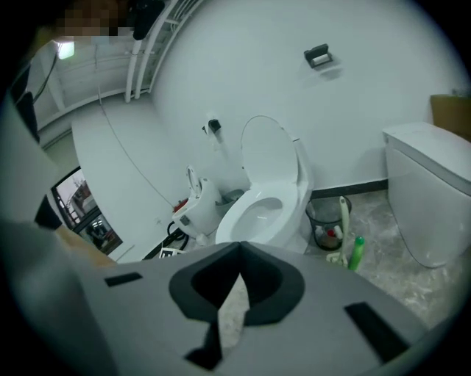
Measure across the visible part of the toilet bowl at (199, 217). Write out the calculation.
True span: about 69.3 cm
Edges: (191, 236), (208, 179)
Apparent span = sqrt((208 - 191)^2 + (236 - 179)^2) = 59 px
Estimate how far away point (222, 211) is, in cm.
111.6
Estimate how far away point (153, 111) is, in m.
1.553
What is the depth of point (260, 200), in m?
0.631
